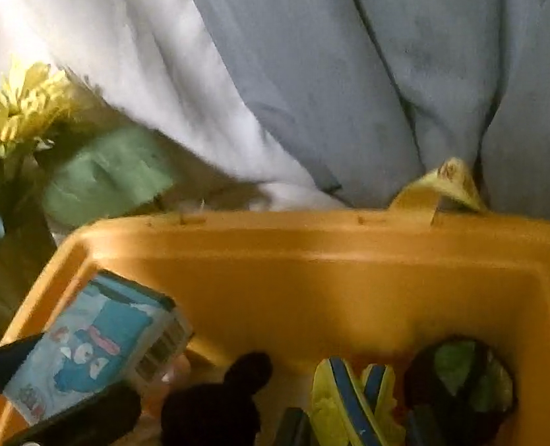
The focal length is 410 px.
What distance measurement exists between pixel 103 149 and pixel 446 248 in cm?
22.6

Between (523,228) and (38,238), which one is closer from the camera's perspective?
(523,228)

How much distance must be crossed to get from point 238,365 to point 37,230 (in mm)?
180

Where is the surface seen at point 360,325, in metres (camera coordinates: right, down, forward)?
(0.048, 0.058, 0.219)

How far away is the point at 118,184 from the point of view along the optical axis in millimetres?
256

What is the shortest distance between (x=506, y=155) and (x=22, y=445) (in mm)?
248

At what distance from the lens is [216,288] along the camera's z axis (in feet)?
0.761

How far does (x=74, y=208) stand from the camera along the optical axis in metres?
0.243

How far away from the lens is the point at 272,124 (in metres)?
0.350

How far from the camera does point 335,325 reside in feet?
0.739

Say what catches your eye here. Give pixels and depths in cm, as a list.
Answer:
- black plush (213,419): 21.8 cm

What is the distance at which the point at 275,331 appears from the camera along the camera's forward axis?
243mm

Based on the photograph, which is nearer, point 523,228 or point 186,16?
point 523,228

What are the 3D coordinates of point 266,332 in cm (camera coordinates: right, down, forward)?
(-0.6, 6.7, 24.7)

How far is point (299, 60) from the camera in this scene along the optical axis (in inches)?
8.46

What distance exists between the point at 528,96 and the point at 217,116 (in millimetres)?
238

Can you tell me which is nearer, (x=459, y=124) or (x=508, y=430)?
(x=508, y=430)

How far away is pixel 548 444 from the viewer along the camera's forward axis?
0.116 meters
